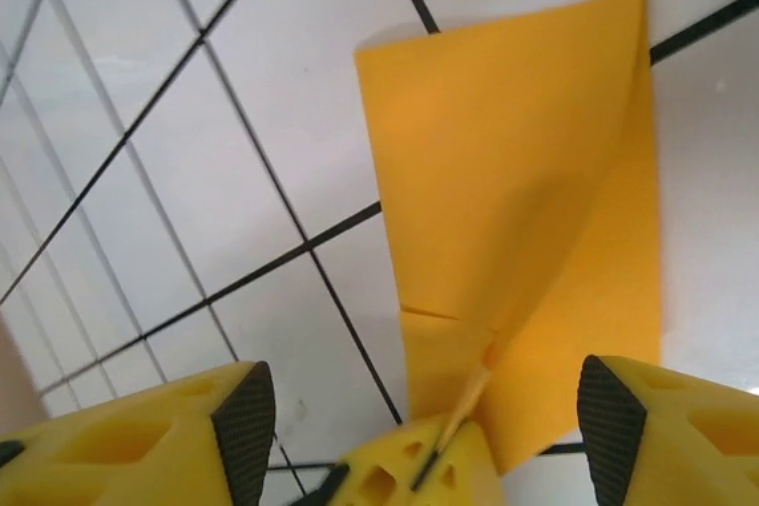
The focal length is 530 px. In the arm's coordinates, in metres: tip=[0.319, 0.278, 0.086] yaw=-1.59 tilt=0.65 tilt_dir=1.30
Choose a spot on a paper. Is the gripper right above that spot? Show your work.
Paper: pixel (521, 174)
Going straight down, the gripper lands at: (577, 245)
Offset right in the image ≈ -0.018 m
Offset up in the image ≈ 0.019 m
Image right, in the arm's axes = (cos(yaw), sin(yaw)) = (cos(-1.59), sin(-1.59)) = (-0.019, -1.000)
Image up, in the arm's axes = (-sin(yaw), cos(yaw)) = (1.000, -0.019)
Move = offset right × image right + offset up × image up = -0.018 × (-0.019, -1.000) + 0.019 × (1.000, -0.019) = (0.019, 0.018) m
Goal = tip + move = (0.319, 0.278) + (0.019, 0.018) = (0.338, 0.296) m
Length of the move = √(0.019² + 0.018²) = 0.026 m
Lined up (within 0.02 m)? 0.026 ≥ 0.02, so no
